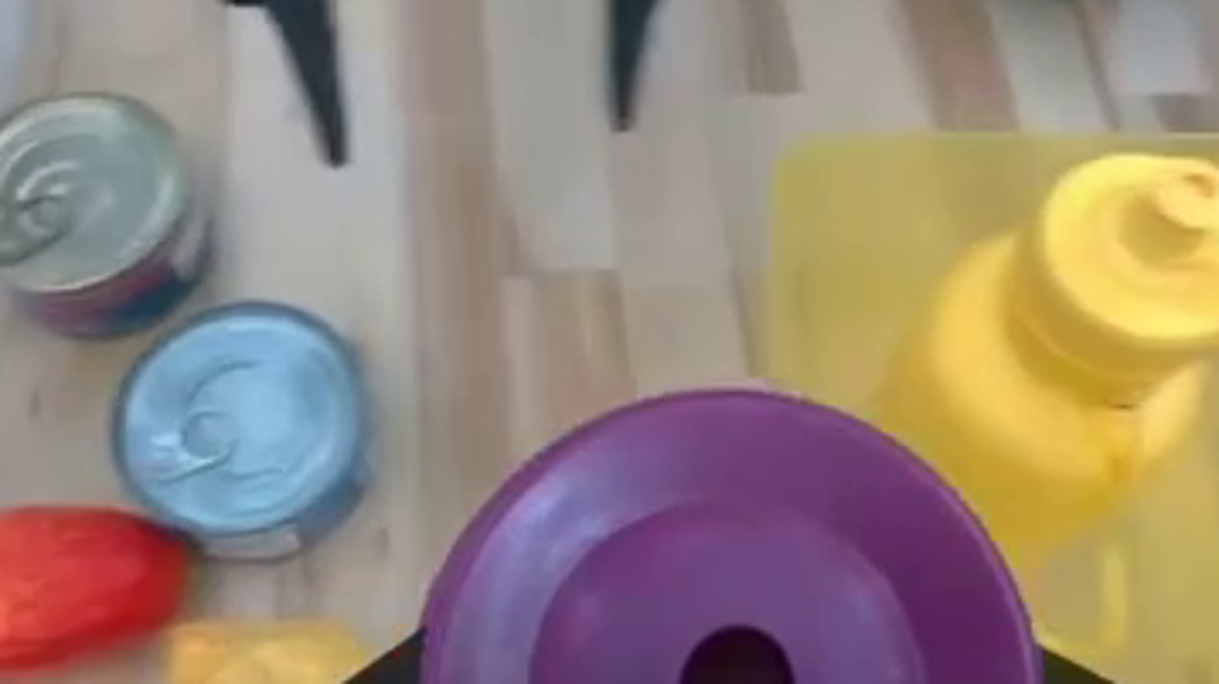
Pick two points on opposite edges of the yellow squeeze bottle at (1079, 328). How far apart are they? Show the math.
Physical size ≈ 6.5 cm
Opposite edges: (995, 238), (1181, 437)
Size in the image = √((1181 − 995)² + (437 − 238)²) = 272 px
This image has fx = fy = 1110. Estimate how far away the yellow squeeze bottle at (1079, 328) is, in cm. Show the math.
Depth = focal length × physical size / size in the image = 1110 × 6.5 / 272 = 26.5 cm
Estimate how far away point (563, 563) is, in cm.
8.1
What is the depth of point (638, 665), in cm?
7.0
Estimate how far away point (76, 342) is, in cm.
41.3
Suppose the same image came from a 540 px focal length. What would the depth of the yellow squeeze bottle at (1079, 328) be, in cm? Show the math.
Depth = focal length × physical size / size in the image = 540 × 6.5 / 272 = 12.9 cm
